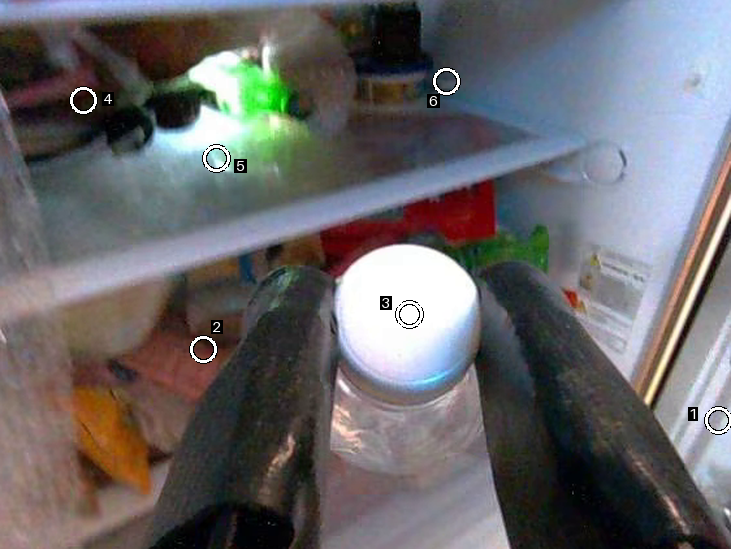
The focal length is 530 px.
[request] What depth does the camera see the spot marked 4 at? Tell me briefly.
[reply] Looks like 47.5 centimetres.
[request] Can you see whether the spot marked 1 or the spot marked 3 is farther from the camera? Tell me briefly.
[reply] The spot marked 1.
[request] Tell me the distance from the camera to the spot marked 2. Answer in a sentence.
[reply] It's roughly 48.3 centimetres from the lens.
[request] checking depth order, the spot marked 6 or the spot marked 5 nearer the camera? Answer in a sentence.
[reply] Pretty sure it's the spot marked 5.
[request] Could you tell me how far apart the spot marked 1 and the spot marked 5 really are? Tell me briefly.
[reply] About 55.5 centimetres, straight-line.
